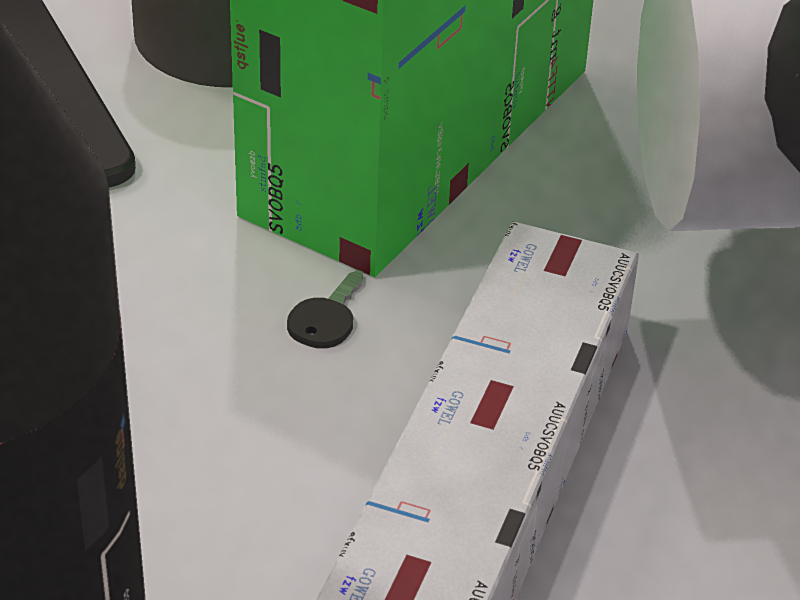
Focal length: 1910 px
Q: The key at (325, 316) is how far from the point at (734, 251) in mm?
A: 153 millimeters
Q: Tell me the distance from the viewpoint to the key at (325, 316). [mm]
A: 650 millimeters
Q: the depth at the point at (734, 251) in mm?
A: 688 millimeters
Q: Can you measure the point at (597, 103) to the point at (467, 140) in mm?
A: 83 millimeters
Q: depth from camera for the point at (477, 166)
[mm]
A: 710 millimeters
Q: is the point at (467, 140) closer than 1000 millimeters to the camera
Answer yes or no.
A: Yes
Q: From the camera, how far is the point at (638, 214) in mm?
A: 702 millimeters
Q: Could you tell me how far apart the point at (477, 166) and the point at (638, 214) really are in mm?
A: 62 millimeters
